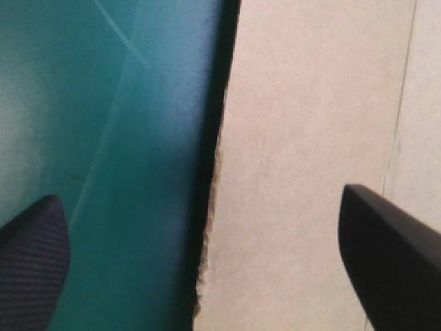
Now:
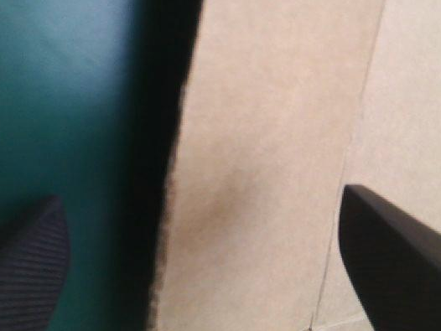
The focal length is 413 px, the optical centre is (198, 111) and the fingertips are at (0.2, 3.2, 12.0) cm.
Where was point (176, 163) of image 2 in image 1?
[220, 140]
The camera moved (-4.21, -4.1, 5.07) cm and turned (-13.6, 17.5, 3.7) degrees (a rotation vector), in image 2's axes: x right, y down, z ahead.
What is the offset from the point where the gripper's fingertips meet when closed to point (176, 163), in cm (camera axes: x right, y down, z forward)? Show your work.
Match in image 1: (220, 140)
Lens distortion: small
Corrected for the turn = (220, 140) rotated by (13.6, -17.5, -3.7) degrees = (89, 43)
Parallax in y = 43 - 163 = -120 px
Pixels from centre = 43 - 111 = -68 px
Depth = (focal length * move down - pixels from centre * move ahead) / parallax = (413 * (-4.1) - (-68) * 5.07) / (-120) = (-1693.3 - (-344.76)) / (-120) = -1348.54 / (-120) = 11.2 cm
Right of the camera = (x - centre x) * depth / focal length = (176 - 198) * 11.2 / 413 = -0.6 cm
Down from the camera = (y - centre y) * depth / focal length = (163 - 111) * 11.2 / 413 = 1.4 cm
From the fingertips = (right, down, depth) - fingertips = (-0.6, 1.4, 11.2) - (0.2, 3.2, 12.0) = (-0.8, -1.8, -0.8) cm
Between the fingers? no
